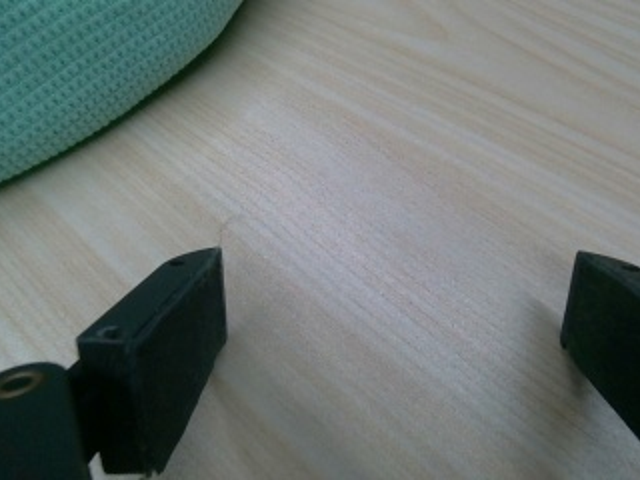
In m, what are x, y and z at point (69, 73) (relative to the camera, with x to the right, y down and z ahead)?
(-0.068, -0.045, 0.122)

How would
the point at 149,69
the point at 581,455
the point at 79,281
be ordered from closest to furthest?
the point at 581,455
the point at 79,281
the point at 149,69

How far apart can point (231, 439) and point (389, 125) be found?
0.319 ft

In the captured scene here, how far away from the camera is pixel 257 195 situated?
0.125 m

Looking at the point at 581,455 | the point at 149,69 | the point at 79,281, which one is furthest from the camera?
the point at 149,69

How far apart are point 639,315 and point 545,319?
1.51 inches

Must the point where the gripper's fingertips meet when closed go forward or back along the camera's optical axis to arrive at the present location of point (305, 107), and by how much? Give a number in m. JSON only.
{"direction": "forward", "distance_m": 0.029}

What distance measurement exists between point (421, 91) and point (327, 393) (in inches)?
3.90

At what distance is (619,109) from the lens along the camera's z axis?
13.2 cm

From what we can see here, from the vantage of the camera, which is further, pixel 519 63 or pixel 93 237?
pixel 519 63

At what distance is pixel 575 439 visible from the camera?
0.293 feet

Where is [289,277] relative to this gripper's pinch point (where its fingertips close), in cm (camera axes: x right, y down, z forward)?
(-2.5, 0.3, 0.1)

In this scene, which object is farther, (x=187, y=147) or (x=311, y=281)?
(x=187, y=147)

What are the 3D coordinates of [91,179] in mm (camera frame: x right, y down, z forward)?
(-67, -18, 132)

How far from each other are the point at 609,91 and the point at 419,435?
0.126m

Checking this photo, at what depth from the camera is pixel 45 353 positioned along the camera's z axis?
10.7 centimetres

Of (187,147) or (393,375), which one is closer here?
(393,375)

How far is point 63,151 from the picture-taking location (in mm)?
138

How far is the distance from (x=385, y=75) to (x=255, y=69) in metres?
0.044

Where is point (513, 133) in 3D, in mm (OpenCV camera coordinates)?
(60, -33, 130)

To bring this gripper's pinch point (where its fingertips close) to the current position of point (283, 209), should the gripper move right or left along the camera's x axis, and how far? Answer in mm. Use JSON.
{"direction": "left", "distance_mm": 27}

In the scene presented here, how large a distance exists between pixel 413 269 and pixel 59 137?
0.109m

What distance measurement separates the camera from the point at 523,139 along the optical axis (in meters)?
0.129

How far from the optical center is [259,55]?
0.503ft

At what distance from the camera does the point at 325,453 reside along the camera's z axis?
0.302 ft

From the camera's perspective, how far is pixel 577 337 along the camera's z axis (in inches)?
3.39

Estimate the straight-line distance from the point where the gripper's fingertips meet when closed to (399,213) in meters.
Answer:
0.017
